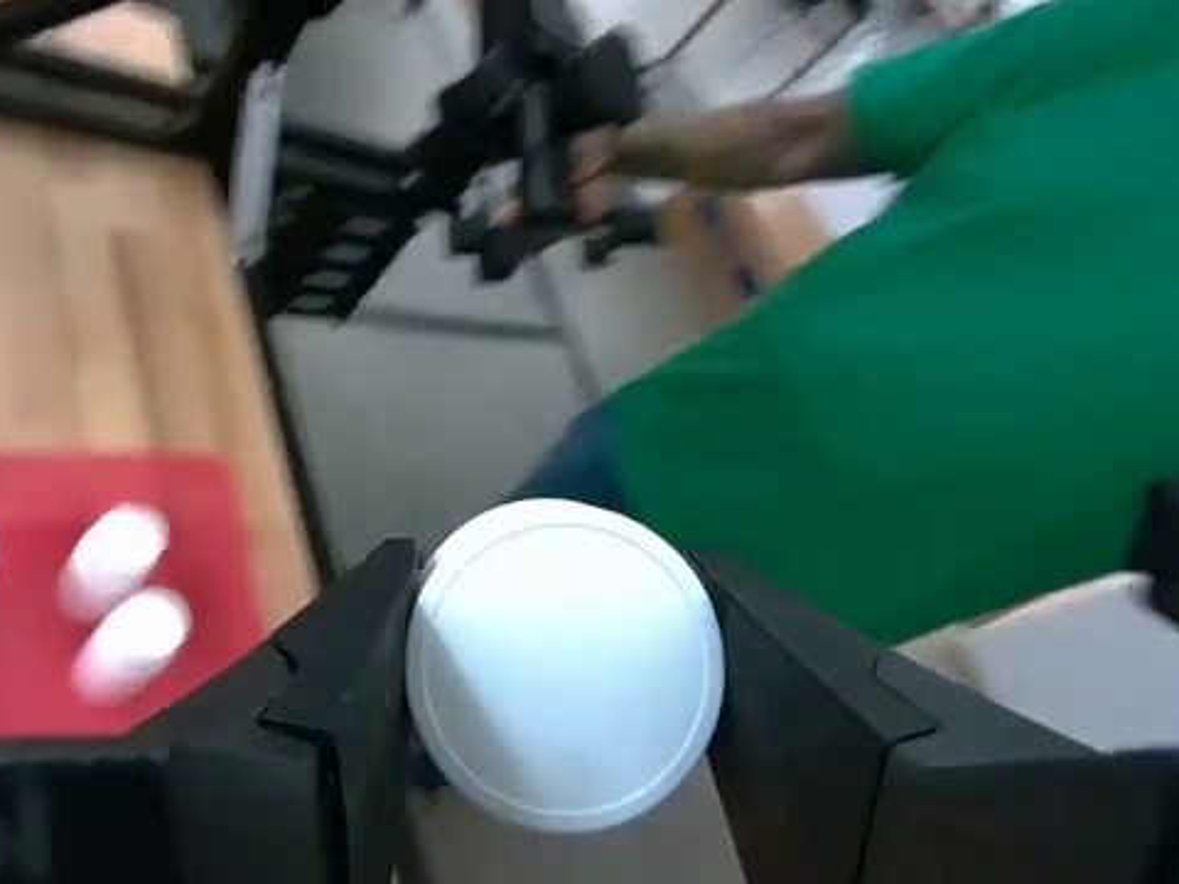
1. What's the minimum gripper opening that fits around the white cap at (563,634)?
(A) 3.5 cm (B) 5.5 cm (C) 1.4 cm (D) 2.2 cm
A
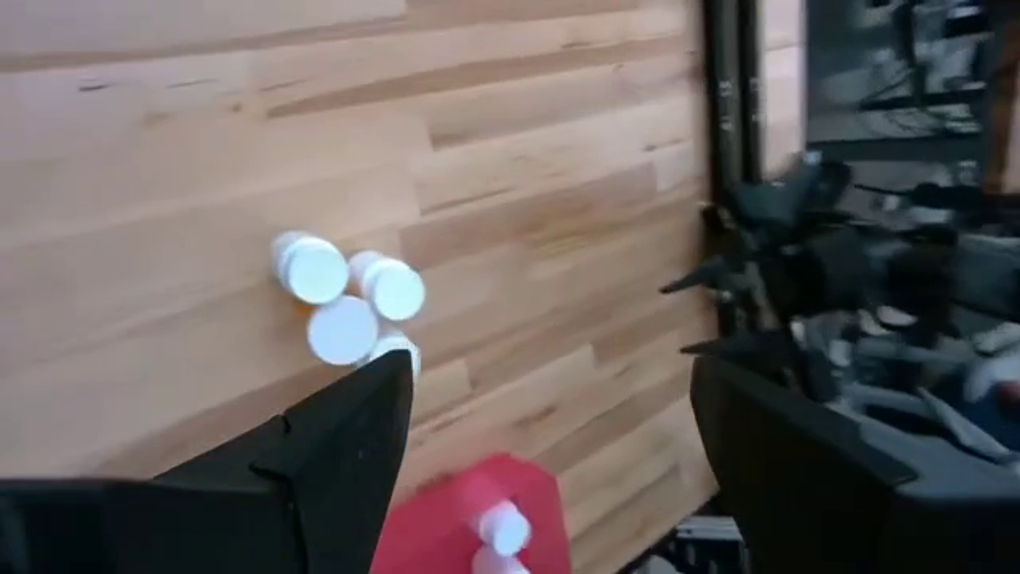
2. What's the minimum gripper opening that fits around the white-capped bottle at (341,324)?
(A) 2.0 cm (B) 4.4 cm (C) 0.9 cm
B
